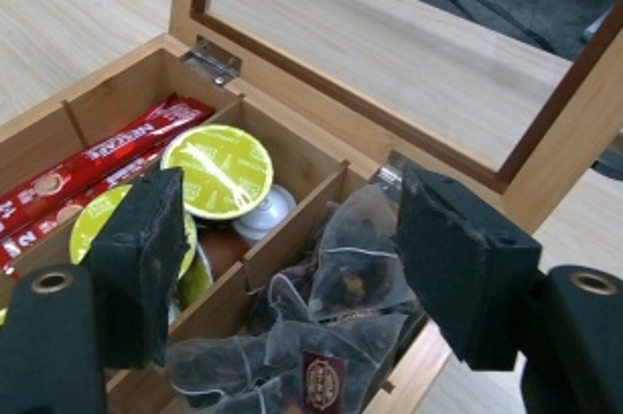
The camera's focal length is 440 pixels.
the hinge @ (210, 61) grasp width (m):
0.019
